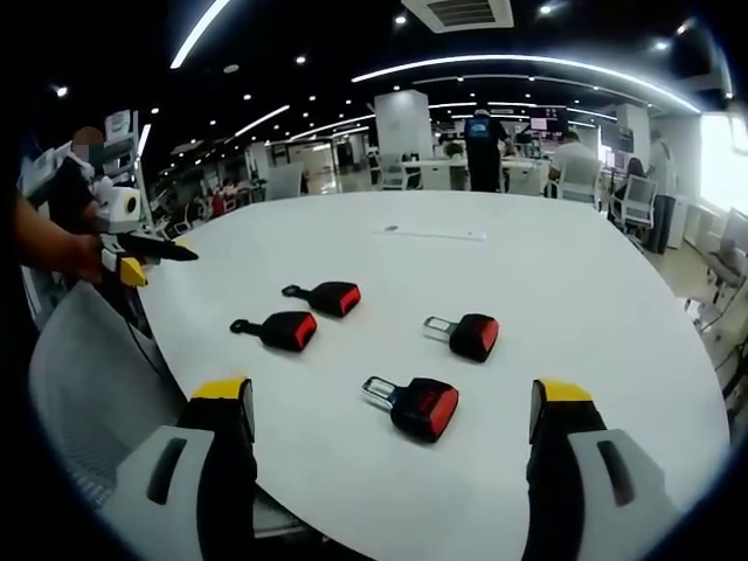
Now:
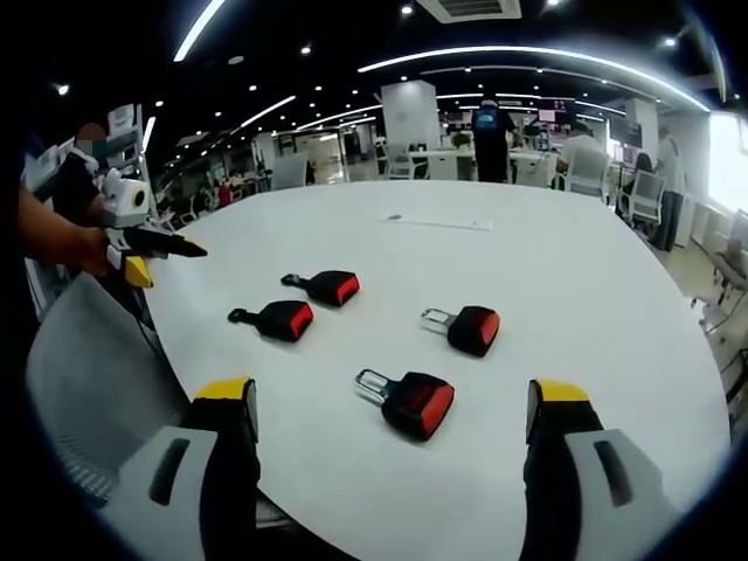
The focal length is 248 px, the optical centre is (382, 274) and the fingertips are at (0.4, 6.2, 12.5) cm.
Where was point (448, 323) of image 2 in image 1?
[449, 330]
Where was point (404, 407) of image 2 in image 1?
[412, 411]
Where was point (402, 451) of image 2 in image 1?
[409, 453]
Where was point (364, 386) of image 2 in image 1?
[371, 393]
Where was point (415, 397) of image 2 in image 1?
[422, 402]
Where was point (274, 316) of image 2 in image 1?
[277, 326]
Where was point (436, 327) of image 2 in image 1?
[438, 335]
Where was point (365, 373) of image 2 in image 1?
[372, 380]
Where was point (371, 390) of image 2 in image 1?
[378, 397]
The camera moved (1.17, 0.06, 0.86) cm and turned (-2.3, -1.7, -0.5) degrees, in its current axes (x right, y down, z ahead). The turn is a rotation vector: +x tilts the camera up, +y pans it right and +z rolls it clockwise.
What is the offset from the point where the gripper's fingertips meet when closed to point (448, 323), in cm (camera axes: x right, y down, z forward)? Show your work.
In image 1: (449, 330)
Lens distortion: small
Corrected for the turn = (449, 330) rotated by (2.3, 1.7, 0.5) degrees = (456, 321)
Shift in x = 456 - 448 = 8 px, too small to triangulate
Depth ≈ 27.8 cm
Right of the camera ≈ 7.7 cm
Down from the camera ≈ 5.6 cm
Offset = (right, down, depth) - fingertips = (7.7, 5.6, 27.8) - (0.4, 6.2, 12.5) = (7.3, -0.6, 15.3) cm
Between the fingers? no
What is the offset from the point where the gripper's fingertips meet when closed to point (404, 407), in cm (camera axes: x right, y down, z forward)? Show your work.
In image 1: (412, 411)
Lens distortion: significant, but it mostly cancels in the depth
Corrected for the turn = (412, 411) rotated by (2.3, 1.7, 0.5) degrees = (418, 399)
Shift in x = 418 - 404 = 14 px
Pixels from centre = 418 - 382 = 36 px
Depth = (focal length · move right - pixels from centre · move ahead) / shift = (248 · 1.17 - 36 · 0.86) / 14 = (290.16 - 30.96) / 14 = 259.2 / 14 = 18.5 cm
Right of the camera ≈ 1.8 cm
Down from the camera ≈ 11.1 cm
Offset = (right, down, depth) - fingertips = (1.8, 11.1, 18.5) - (0.4, 6.2, 12.5) = (1.4, 4.9, 6.0) cm
Between the fingers? no
